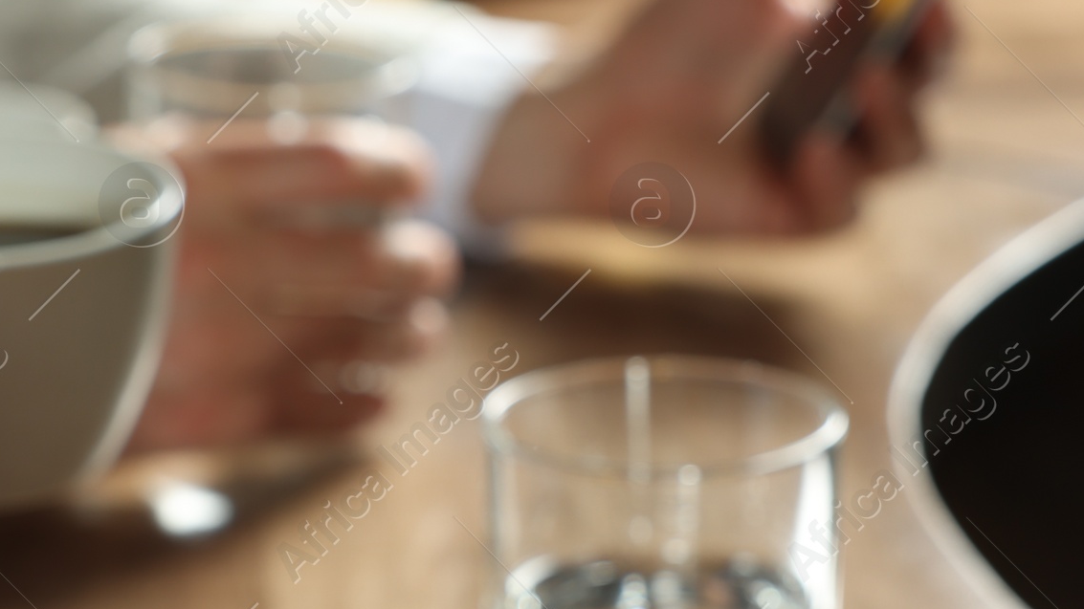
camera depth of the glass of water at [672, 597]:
60.6cm
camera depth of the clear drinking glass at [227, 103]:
78.3cm
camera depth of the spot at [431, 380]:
75.4cm
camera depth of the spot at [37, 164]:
66.6cm
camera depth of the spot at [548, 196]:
82.5cm
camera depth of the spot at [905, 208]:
85.4cm
